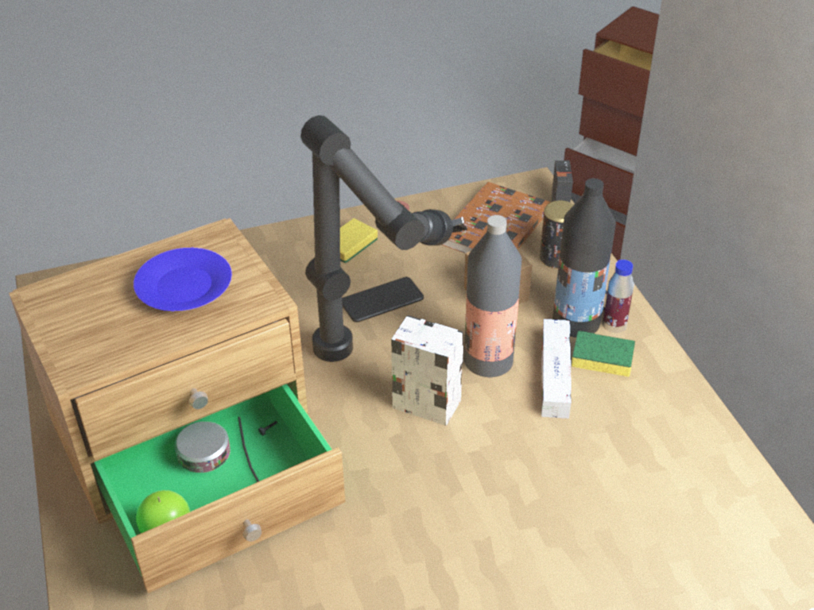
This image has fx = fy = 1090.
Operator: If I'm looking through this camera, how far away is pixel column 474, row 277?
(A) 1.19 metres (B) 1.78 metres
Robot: (B) 1.78 metres
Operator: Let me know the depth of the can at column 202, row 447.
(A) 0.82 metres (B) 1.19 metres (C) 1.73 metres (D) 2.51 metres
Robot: (C) 1.73 metres
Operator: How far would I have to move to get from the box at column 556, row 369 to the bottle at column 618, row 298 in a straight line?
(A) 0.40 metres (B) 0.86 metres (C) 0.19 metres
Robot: (C) 0.19 metres
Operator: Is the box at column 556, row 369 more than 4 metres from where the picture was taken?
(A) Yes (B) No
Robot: (B) No
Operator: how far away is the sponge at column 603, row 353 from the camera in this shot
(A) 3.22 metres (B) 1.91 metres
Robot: (B) 1.91 metres
